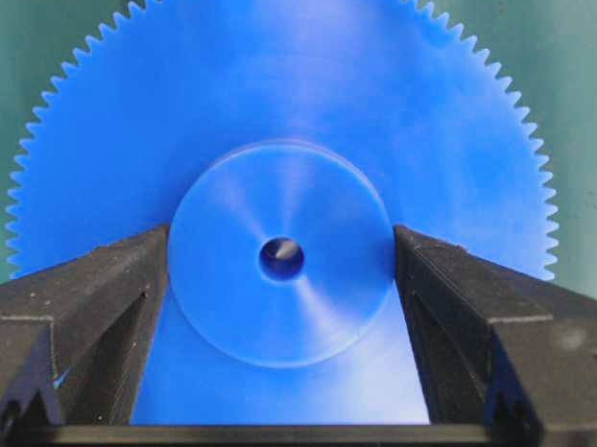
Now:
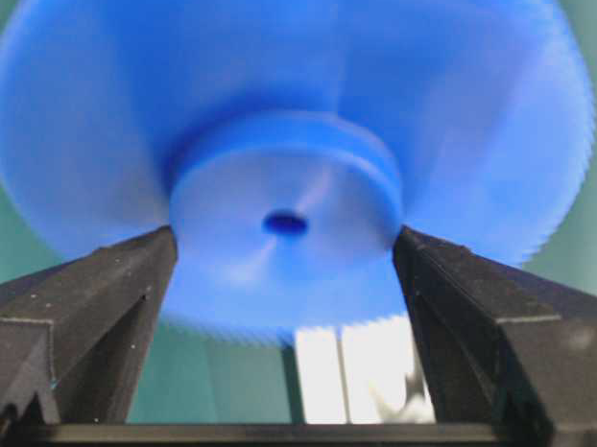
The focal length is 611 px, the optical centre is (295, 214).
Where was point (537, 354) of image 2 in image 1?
on the gripper
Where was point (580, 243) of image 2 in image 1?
[583, 272]
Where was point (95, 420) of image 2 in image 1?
on the gripper
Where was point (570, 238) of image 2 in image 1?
[573, 268]
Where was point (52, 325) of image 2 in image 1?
on the gripper
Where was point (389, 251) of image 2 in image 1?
moved
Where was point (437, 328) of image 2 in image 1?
on the gripper
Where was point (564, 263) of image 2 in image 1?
hidden
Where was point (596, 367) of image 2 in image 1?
on the gripper
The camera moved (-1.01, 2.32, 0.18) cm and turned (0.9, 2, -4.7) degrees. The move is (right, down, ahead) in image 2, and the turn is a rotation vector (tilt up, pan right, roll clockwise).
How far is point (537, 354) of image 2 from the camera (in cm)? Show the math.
In image 1: it moves with the camera, so can't triangulate
Estimated depth ≈ 8.9 cm
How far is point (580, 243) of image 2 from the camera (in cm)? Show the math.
In image 1: (583, 272)
Lens distortion: small
Corrected for the turn = (583, 272) rotated by (-0.9, -2, 4.7) degrees = (552, 303)
Shift in y = 303 - 243 = 60 px
Pixels from centre = 303 - 214 = 89 px
Depth = (focal length * move down - pixels from centre * move ahead) / shift = (611 * 2.32 - 89 * 0.18) / 60 = (1417.52 - 16.02) / 60 = 1401.5 / 60 = 23.4 cm
